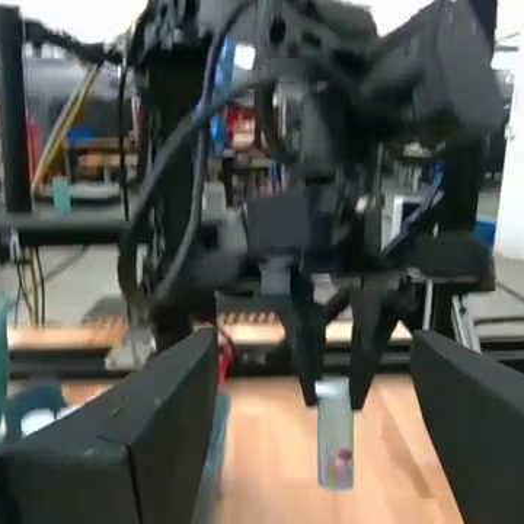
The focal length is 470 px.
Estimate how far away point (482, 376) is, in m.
0.080
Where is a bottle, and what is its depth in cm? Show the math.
Pixel: (334, 408)
Endpoints: (333, 377), (336, 489)
Span in the image = √((336 - 333)² + (489 - 377)²) = 112 px
Physical span ≈ 6.5 cm
Distance from the camera = focal length × physical span / span in the image = 470 × 6.5 / 112 = 27.3 cm
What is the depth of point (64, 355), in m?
0.638
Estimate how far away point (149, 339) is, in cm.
65.6
